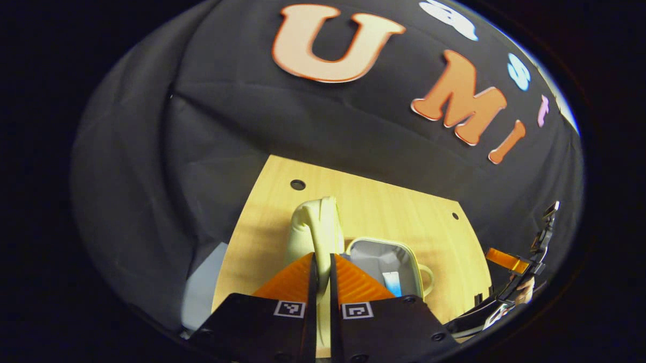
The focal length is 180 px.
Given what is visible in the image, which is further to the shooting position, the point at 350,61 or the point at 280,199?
the point at 280,199

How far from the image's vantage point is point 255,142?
0.63m

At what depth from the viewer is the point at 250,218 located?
1.483ft

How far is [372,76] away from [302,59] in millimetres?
206

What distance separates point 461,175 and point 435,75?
58.0cm

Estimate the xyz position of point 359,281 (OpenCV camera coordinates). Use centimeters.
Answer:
(2.4, 7.5, 9.4)

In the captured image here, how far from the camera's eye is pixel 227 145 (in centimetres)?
61.8

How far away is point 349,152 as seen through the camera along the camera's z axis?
63.6 centimetres

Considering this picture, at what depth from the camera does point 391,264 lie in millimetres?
432

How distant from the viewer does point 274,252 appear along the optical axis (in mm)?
394

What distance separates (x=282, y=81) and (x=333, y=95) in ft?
0.54

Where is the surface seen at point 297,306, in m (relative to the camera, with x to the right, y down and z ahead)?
(-0.013, 0.068, 0.061)

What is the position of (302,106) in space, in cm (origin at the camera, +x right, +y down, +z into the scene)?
(-6.5, -27.1, 49.6)

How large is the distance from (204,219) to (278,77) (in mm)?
865

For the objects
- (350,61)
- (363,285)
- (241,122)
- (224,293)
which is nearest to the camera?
(363,285)

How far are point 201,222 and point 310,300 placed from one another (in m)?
1.00

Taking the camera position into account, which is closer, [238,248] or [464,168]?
[238,248]

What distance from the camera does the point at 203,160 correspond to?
604 millimetres

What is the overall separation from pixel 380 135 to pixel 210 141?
2.146 feet

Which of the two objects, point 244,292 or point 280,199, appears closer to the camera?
point 244,292

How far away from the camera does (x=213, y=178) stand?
0.67 metres

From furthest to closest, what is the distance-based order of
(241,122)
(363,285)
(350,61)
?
(241,122) → (350,61) → (363,285)

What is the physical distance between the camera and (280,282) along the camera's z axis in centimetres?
9.1
